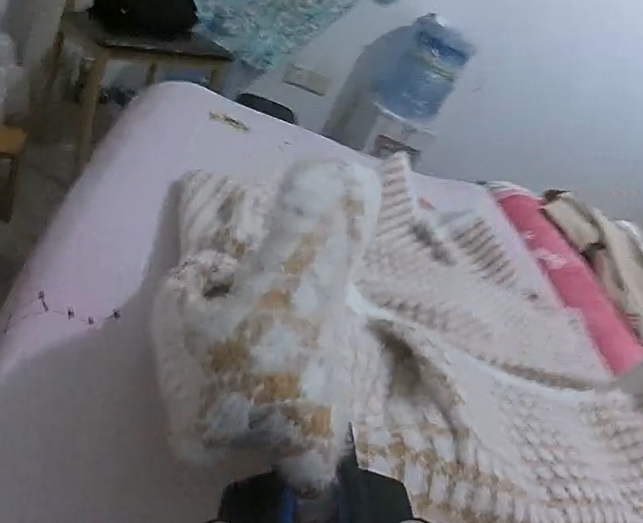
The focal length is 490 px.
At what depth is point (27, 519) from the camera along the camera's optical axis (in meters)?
0.166

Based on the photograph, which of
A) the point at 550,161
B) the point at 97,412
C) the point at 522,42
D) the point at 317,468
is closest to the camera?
the point at 317,468

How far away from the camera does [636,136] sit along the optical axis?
212.0 cm

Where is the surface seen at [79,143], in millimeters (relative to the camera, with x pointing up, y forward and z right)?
(305, 1066, -586)

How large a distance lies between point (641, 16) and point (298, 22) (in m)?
1.640

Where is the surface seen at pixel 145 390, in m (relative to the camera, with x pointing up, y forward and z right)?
(-0.070, 0.251, -0.098)

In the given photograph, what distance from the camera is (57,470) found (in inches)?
7.55

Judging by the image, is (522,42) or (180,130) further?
(522,42)

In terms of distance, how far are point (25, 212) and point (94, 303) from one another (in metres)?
0.922

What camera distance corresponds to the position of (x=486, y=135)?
2.027m

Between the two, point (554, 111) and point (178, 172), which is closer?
point (178, 172)

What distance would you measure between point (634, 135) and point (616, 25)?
0.619 m

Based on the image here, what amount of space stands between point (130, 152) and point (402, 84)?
1.507 metres

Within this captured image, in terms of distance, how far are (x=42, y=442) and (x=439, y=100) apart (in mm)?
1844

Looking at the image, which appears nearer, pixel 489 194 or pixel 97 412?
pixel 97 412

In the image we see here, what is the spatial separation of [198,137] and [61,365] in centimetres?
36.0

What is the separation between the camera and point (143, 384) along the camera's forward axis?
25.3 centimetres

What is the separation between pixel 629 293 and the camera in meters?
0.681

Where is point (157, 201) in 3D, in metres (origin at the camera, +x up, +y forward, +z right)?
(0.054, 0.399, -0.139)

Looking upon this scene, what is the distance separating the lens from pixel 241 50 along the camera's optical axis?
1.692 m

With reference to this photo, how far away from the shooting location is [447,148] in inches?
80.52

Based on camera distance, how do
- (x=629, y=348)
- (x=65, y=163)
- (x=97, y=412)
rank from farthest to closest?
(x=65, y=163), (x=629, y=348), (x=97, y=412)

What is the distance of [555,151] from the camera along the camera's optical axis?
6.930ft
